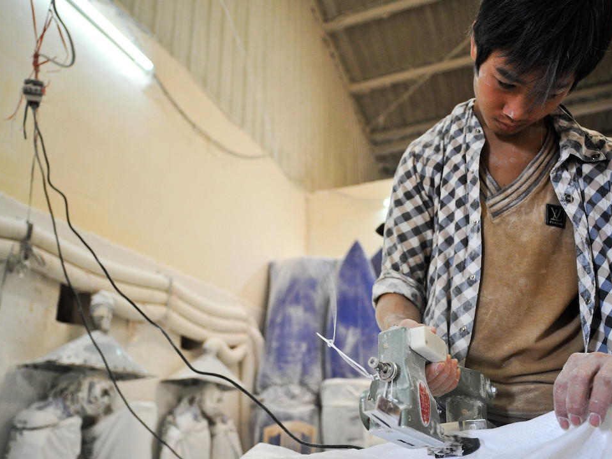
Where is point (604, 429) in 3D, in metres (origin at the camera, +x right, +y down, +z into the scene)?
(0.41, 0.27, 0.68)

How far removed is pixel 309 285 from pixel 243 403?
80 cm

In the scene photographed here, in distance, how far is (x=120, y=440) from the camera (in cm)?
182

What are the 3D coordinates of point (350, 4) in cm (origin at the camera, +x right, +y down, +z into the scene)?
(47, -236, 535)

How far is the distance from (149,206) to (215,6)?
1.61m

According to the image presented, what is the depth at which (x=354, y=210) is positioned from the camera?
14.2 ft

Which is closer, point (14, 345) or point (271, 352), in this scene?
point (14, 345)

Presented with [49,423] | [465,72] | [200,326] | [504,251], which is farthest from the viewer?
[465,72]

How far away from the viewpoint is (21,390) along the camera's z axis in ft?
5.52

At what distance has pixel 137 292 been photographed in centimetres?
217

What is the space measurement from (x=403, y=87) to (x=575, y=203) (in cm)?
536

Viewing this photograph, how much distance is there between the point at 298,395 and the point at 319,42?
3886 millimetres

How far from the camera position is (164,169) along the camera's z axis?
102 inches

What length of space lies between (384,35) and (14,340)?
4.90 m

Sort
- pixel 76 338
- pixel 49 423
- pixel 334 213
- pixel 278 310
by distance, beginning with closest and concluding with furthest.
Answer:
pixel 49 423, pixel 76 338, pixel 278 310, pixel 334 213

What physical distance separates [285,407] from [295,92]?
2817 mm

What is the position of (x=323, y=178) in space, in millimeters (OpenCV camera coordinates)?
(173, -503, 5020)

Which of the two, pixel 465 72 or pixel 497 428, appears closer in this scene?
pixel 497 428

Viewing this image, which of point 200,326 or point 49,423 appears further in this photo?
point 200,326

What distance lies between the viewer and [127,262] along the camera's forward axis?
2.23 m

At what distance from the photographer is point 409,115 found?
20.8 ft

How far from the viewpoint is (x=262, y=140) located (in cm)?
380

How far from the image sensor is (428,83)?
5903 millimetres
